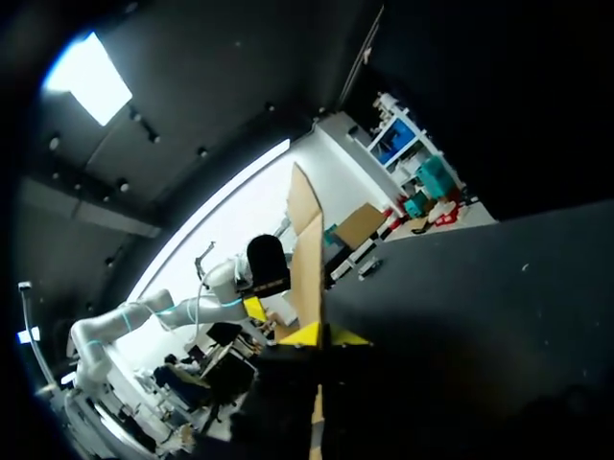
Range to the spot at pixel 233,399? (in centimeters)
215.2 centimeters, roughly.

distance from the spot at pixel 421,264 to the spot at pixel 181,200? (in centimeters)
It's about 363.1 centimeters.

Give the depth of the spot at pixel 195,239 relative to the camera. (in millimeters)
About 2951 millimeters from the camera.

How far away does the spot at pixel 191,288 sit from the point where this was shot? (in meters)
2.863 meters or so.

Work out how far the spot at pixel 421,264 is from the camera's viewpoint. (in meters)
Approximately 0.430 meters.

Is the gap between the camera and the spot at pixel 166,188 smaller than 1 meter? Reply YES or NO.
NO

